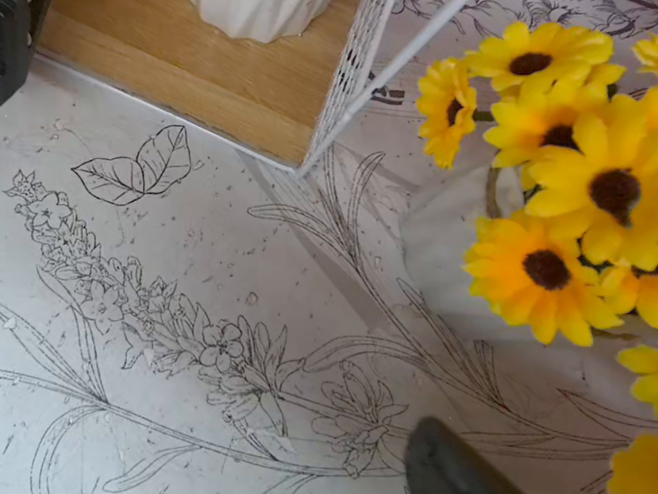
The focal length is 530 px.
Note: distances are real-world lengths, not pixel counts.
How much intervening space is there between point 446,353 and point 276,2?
184 millimetres

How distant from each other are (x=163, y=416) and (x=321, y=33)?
212 mm

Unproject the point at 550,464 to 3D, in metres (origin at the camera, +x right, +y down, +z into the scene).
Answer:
(0.094, 0.090, 0.318)

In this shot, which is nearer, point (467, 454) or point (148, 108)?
point (467, 454)

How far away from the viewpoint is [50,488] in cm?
23.3

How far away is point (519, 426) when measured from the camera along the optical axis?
1.040 ft

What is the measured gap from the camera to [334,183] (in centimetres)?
31.2

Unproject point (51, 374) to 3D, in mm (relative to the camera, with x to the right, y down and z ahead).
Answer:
(-130, 59, 241)

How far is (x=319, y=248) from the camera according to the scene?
30.1cm

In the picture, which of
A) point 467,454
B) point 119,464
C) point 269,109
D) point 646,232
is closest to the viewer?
point 467,454

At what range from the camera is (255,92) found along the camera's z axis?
11.50 inches

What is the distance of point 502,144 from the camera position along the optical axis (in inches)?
7.49

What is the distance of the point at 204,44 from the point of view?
287 mm

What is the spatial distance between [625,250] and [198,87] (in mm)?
195

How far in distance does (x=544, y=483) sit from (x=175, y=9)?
0.935 feet

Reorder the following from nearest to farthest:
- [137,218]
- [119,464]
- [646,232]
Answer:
[646,232], [119,464], [137,218]

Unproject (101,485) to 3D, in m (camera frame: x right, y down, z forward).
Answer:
(-0.102, 0.101, 0.241)

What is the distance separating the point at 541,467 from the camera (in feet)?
1.04

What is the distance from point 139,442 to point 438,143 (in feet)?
0.58

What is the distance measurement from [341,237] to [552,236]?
0.469 ft

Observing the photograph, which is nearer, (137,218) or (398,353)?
(137,218)

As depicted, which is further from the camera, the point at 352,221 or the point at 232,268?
the point at 352,221

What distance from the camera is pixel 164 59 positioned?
0.910 feet
